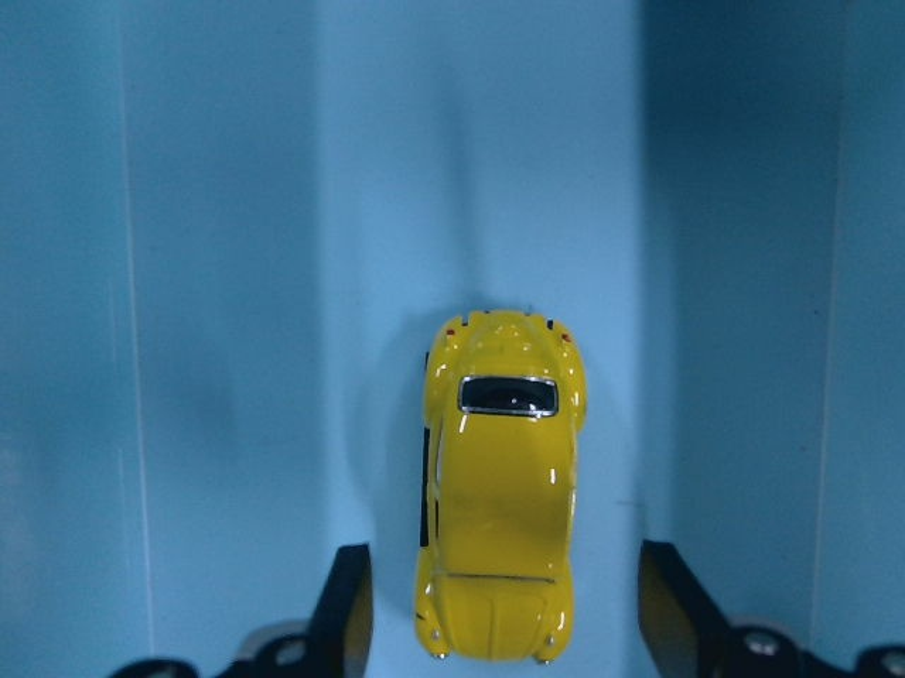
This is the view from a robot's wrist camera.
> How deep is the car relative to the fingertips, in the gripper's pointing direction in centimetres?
around 1.9cm
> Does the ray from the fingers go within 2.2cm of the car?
no
